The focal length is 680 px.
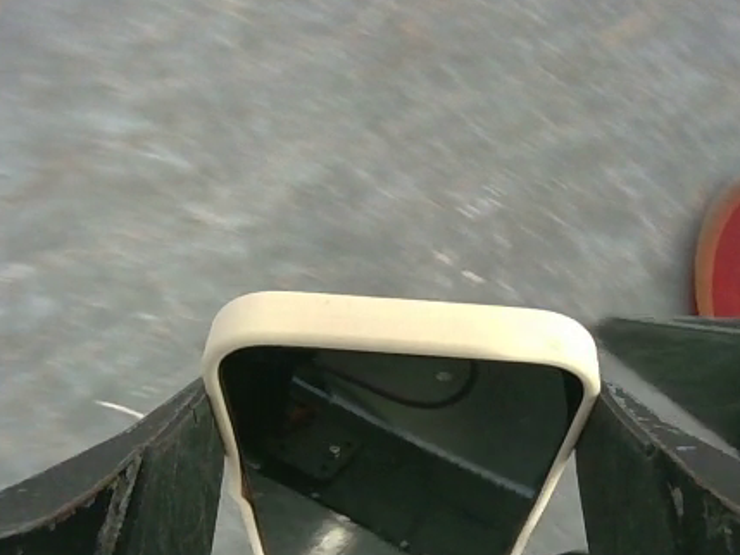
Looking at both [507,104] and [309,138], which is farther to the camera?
[507,104]

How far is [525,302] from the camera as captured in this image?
19.23 inches

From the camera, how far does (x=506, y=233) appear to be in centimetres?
50.5

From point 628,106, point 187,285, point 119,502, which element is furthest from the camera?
point 628,106

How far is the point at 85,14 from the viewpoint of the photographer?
1.597 feet

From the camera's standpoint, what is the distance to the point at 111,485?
0.09 metres

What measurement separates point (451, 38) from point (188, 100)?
0.720 feet

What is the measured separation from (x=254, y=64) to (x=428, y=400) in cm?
42.7

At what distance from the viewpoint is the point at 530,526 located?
0.551 ft

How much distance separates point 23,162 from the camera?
17.28 inches

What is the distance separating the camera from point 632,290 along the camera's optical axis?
51.5 cm

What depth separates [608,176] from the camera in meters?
0.55

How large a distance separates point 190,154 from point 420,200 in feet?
0.53

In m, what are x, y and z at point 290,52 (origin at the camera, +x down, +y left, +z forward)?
(-0.168, 0.058, 0.516)

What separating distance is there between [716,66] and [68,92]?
0.56m

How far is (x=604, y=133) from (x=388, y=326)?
1.654 ft

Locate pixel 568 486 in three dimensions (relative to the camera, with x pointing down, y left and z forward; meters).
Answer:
(0.143, -0.135, 0.446)

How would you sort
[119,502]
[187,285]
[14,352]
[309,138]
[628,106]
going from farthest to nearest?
[628,106] → [309,138] → [187,285] → [14,352] → [119,502]

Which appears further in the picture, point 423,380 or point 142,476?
point 423,380

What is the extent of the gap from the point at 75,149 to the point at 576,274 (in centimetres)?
36.1

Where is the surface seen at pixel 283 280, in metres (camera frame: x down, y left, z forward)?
(0.002, 0.056, 0.452)

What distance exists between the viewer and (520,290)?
491mm

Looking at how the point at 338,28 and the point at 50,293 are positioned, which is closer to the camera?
the point at 50,293
